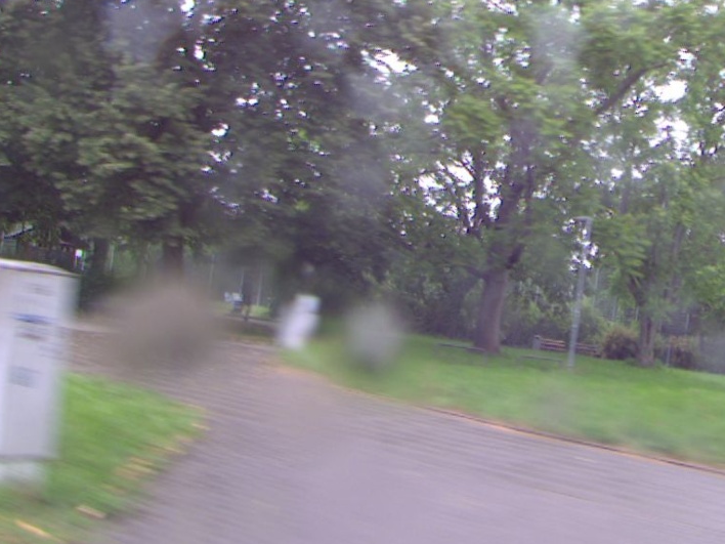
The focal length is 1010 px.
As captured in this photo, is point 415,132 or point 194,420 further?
point 415,132

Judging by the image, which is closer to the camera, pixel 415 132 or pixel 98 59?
pixel 98 59

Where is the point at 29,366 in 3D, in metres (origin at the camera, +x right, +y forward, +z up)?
(-1.91, 6.15, -0.54)

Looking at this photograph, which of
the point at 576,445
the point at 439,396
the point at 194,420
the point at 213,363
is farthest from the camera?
the point at 213,363

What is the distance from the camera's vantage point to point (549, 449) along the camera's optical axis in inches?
382

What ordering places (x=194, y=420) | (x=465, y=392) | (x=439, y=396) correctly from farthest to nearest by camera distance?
(x=465, y=392)
(x=439, y=396)
(x=194, y=420)

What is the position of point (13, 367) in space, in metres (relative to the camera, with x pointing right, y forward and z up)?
(-1.97, 6.07, -0.54)

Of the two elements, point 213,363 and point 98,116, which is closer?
point 213,363

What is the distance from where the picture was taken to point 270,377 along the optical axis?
1434cm

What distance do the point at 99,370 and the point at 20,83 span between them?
477 inches

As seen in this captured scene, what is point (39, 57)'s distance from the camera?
23.4 meters

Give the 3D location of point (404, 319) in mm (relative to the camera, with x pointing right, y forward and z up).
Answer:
(2082, 47247, -2159)

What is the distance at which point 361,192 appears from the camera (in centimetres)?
3017

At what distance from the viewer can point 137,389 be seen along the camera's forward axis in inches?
406

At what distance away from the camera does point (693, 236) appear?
142ft

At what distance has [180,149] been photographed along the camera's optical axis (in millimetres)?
22496

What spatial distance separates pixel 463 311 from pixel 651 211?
11095 mm

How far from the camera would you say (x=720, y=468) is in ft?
30.1

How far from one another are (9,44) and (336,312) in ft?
72.3

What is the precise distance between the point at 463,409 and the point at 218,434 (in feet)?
13.2

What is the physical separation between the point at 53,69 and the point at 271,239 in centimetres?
621

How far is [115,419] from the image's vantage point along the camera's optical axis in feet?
26.8

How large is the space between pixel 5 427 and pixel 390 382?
807 cm
